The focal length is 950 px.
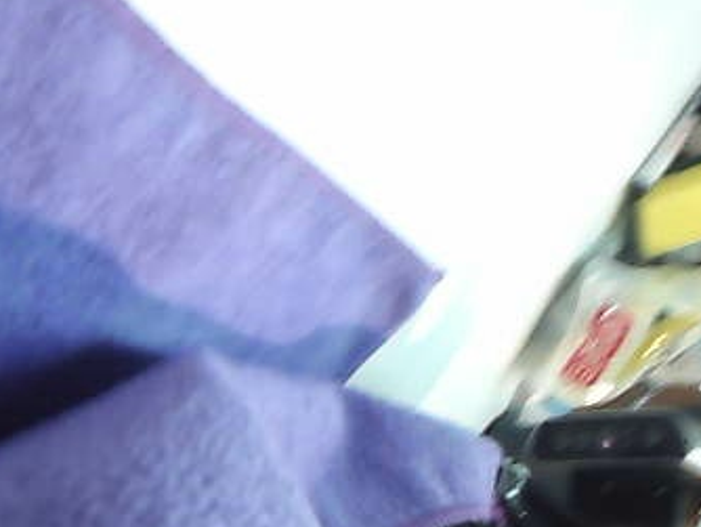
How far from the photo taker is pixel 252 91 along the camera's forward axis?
0.696 ft

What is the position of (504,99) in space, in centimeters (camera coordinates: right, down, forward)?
(5.9, -6.3, 37.5)

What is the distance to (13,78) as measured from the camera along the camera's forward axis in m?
0.14

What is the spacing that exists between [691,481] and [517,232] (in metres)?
0.16

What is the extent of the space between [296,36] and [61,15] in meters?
0.08

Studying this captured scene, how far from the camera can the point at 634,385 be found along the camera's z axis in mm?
888

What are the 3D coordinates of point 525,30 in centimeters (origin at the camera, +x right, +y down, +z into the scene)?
(6.2, -8.3, 34.9)

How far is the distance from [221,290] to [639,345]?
23.25 inches

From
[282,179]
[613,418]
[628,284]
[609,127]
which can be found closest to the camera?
[282,179]

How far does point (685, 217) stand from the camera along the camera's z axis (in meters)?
0.80

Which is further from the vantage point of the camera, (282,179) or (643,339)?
(643,339)

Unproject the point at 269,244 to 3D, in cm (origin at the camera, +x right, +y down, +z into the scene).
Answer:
(-2.2, -0.5, 25.3)

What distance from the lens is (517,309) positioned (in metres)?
0.67

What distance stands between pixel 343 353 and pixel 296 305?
70mm

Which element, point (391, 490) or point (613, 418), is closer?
point (391, 490)

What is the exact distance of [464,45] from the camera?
30.8 centimetres

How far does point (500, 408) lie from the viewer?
2.913 ft

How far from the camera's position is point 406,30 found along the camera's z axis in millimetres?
264

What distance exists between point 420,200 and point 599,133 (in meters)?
0.24

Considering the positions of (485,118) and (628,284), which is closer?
(485,118)

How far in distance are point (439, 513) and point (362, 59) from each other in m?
0.13

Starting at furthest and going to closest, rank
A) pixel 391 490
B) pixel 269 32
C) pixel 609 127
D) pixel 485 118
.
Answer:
pixel 609 127 → pixel 485 118 → pixel 391 490 → pixel 269 32

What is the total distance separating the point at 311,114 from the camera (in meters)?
0.24
